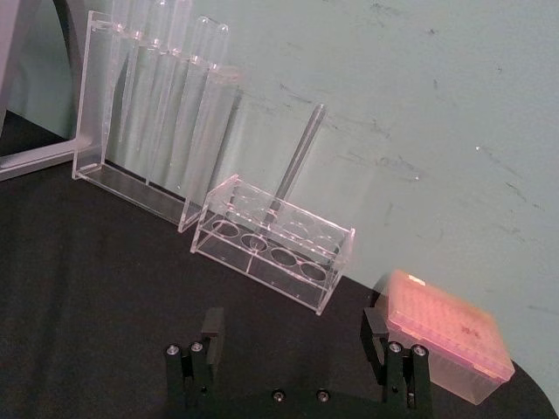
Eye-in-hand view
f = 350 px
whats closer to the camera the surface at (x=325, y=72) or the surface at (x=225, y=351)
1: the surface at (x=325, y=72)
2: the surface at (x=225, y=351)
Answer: 2
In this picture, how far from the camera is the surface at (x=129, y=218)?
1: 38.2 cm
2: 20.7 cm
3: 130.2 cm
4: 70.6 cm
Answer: 1
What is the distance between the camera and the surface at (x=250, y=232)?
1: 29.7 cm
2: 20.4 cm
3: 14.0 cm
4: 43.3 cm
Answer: 4
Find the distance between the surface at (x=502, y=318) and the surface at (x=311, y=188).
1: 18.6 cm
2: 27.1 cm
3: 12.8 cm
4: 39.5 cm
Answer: 2
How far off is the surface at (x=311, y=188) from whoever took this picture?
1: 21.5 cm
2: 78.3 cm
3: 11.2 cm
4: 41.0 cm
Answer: 4
